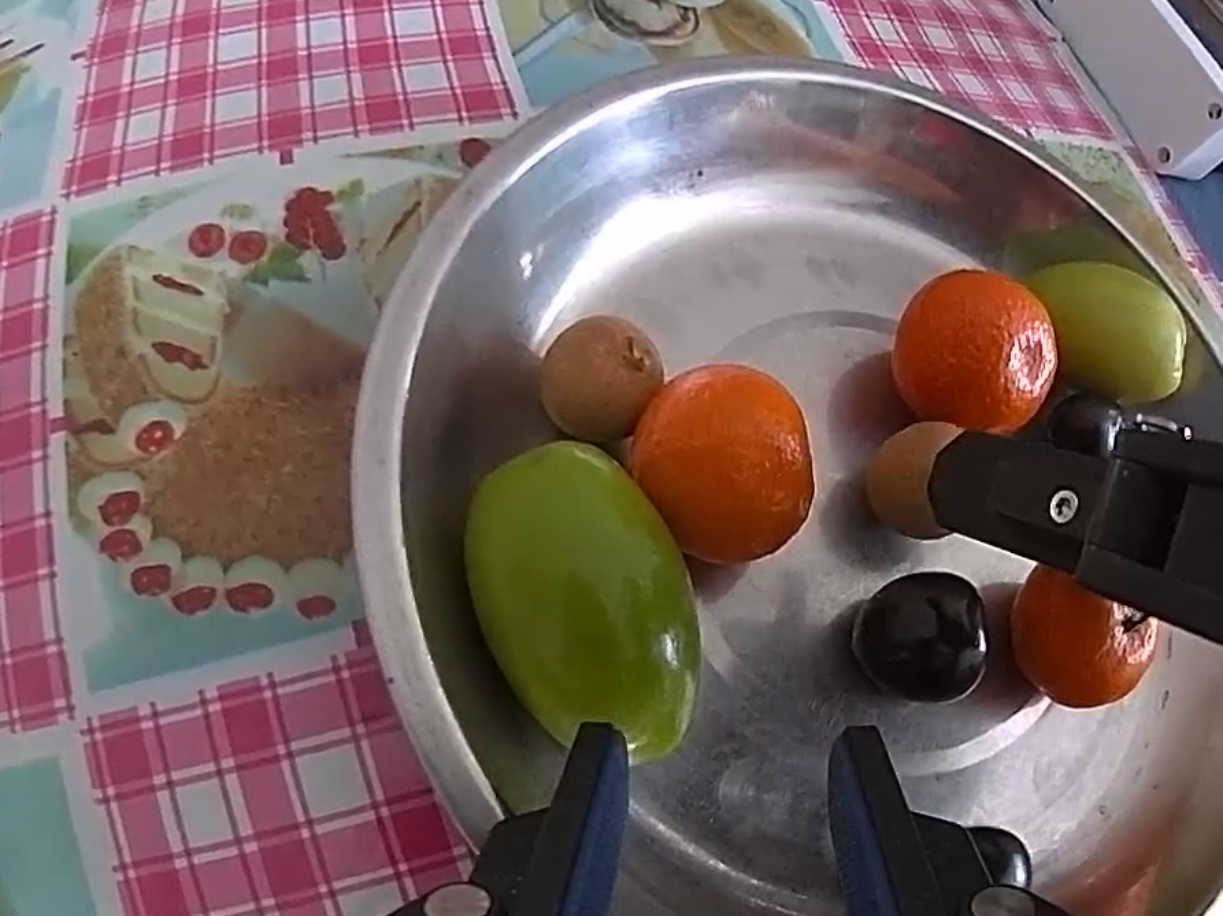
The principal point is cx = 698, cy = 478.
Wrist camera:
### Give me the signed offset of the dark cherry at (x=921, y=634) from the camera along each of the axes x right, y down, z forward, in cm.
[4.0, 2.1, 16.1]

